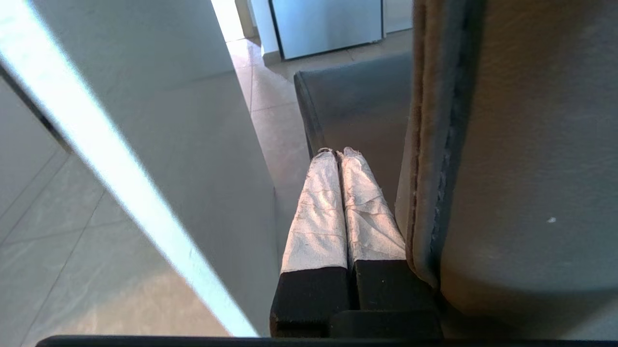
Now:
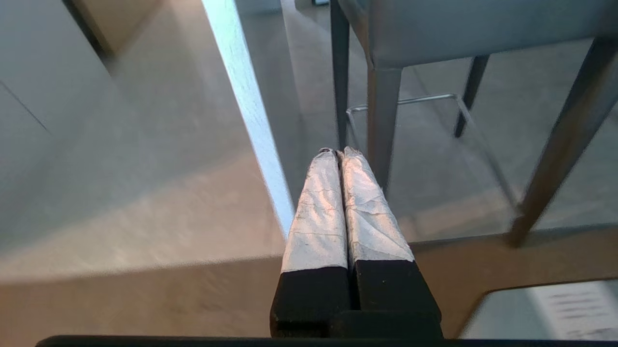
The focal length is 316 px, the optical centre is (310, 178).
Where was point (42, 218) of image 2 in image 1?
out of view
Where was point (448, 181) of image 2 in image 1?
hidden
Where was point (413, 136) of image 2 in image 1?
hidden
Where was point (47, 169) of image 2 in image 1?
out of view
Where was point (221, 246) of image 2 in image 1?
out of view
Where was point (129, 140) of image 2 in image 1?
[17, 269]
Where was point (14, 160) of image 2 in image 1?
out of view
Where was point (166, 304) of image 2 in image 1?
out of view
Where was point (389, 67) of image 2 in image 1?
hidden
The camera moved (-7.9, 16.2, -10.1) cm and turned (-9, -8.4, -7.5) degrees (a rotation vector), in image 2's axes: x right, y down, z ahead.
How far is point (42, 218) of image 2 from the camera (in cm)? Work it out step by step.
Same point in image 1: out of view, so can't triangulate
Depth by eye ~ 101.9 cm
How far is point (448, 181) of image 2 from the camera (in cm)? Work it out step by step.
Same point in image 1: hidden, so can't triangulate
Depth by eye ~ 92.5 cm
